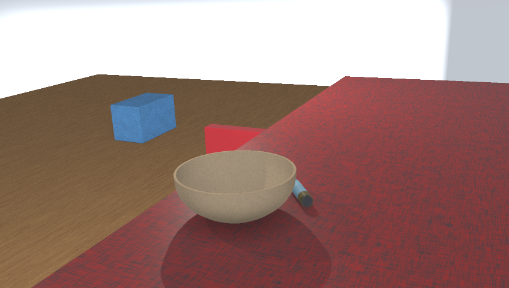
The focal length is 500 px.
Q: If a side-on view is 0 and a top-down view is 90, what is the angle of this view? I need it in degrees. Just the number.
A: 18
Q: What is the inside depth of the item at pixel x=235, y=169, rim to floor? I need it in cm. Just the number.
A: 5.8
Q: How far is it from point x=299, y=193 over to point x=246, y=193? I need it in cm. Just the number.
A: 13.7
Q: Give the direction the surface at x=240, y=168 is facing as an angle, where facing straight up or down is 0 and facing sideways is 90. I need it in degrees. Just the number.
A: 64
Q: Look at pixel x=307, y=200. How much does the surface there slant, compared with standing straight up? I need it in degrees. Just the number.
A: 0
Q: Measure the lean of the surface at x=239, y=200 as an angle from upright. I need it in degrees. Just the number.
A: 5
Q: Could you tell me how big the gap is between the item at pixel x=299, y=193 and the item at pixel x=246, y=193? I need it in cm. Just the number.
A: 2.3
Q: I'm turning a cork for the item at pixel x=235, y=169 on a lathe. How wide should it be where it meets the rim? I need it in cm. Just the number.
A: 16.3
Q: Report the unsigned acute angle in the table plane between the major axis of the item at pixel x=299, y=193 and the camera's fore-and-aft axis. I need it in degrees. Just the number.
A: 11
